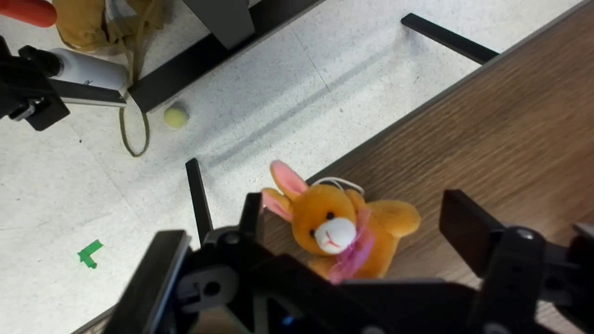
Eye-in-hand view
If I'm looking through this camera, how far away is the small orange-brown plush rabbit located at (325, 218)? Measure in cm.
17.6 cm
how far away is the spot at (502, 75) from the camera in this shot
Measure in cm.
19.9 cm
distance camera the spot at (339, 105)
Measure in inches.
36.1 in
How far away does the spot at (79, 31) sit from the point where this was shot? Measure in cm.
80.0 cm
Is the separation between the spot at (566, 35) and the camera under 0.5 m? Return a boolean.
true
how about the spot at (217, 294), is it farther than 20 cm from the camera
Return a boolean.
false
